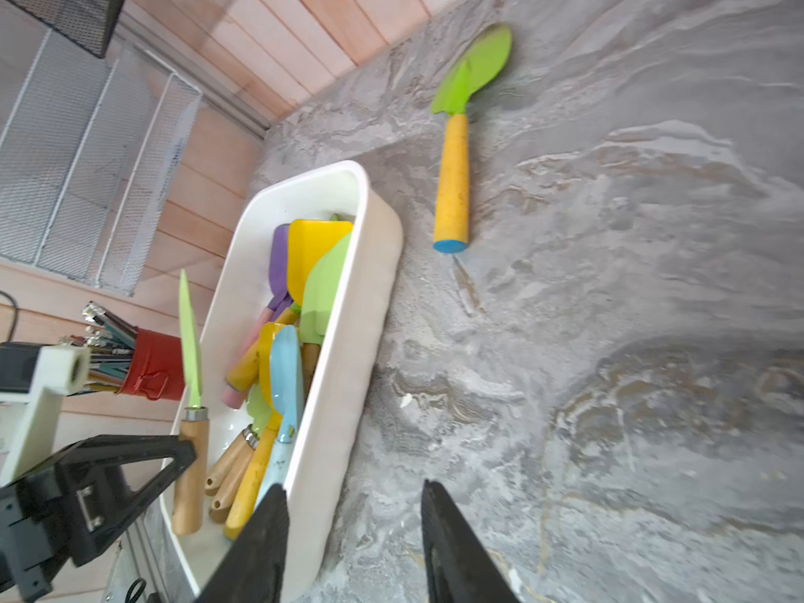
For a straight-on approach to the yellow handle at (455, 171), what lateral and vertical repositioning does the gripper need first (centimeters)? Answer: Move the gripper 7.1 cm right and 5.6 cm up.
Forward distance along the gripper's pointing direction, fingertips to the white storage box at (331, 190) (centimeters)? Answer: The white storage box at (331, 190) is 28.3 cm ahead.
Relative to where the hand is now, is the white storage box at (331, 190) left or right? Answer: I'm going with left.
How far forward along the gripper's axis does the yellow handle at (455, 171) sit relative to the gripper's fingertips (centimeters)? Answer: Around 21.4 cm to go.
